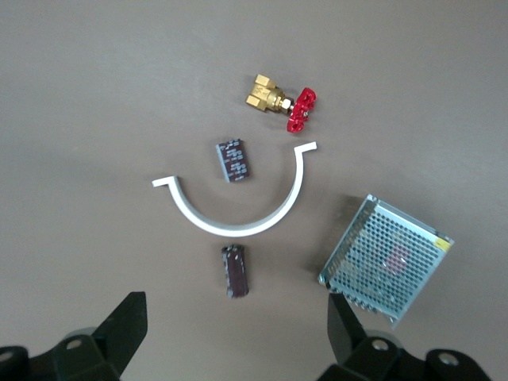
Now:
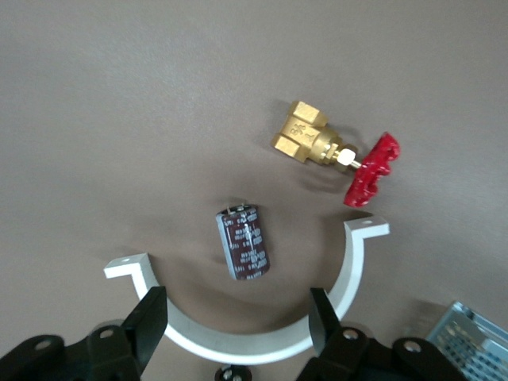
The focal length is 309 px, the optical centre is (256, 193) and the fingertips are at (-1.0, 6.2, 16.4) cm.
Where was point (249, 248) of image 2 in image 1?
[235, 161]
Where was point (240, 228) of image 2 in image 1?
[229, 149]
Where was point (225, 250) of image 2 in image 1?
[222, 164]
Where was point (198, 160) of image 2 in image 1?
[203, 116]
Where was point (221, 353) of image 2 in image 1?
[223, 230]
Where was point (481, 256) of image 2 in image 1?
[380, 163]
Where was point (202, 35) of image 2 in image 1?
[200, 40]
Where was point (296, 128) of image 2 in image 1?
[257, 90]
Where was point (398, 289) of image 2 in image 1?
[332, 190]
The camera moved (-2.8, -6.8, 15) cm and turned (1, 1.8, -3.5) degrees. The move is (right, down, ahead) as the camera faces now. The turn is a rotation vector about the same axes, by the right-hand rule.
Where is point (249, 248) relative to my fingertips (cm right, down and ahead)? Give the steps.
In image 1: (235, 161)
Lens distortion: small
With the camera's turn undone = (235, 161) rotated by (-1, -1.8, 3.5) degrees = (227, 165)
Shift in y = 165 - 248 = -83 px
Pixels from centre = 165 - 193 = -28 px
Depth = (focal length * move down - pixels from centre * move ahead) / shift = (309 * (-6.8) - (-28) * 15) / (-83) = (-2101.2 - (-420)) / (-83) = -1681.2 / (-83) = 20.3 cm
Right of the camera = (x - centre x) * depth / focal length = (249 - 256) * 20.3 / 309 = -0.5 cm
Down from the camera = (y - centre y) * depth / focal length = (248 - 193) * 20.3 / 309 = 3.6 cm
Offset = (right, down, depth) - fingertips = (-0.5, 3.6, 20.3) - (-1.0, 6.2, 16.4) = (0.5, -2.6, 3.9) cm
Between the fingers? no
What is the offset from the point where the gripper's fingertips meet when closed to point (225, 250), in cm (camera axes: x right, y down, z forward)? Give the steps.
In image 1: (222, 164)
Lens distortion: small
With the camera's turn undone = (222, 164) rotated by (-1, -1.8, 3.5) degrees = (214, 167)
Shift in y = 167 - 250 = -83 px
Pixels from centre = 167 - 193 = -26 px
Depth = (focal length * move down - pixels from centre * move ahead) / shift = (309 * (-6.8) - (-26) * 15) / (-83) = (-2101.2 - (-390)) / (-83) = -1711.2 / (-83) = 20.6 cm
Right of the camera = (x - centre x) * depth / focal length = (225 - 256) * 20.6 / 309 = -2.1 cm
Down from the camera = (y - centre y) * depth / focal length = (250 - 193) * 20.6 / 309 = 3.8 cm
Offset = (right, down, depth) - fingertips = (-2.1, 3.8, 20.6) - (-1.0, 6.2, 16.4) = (-1.1, -2.4, 4.2) cm
Between the fingers? no
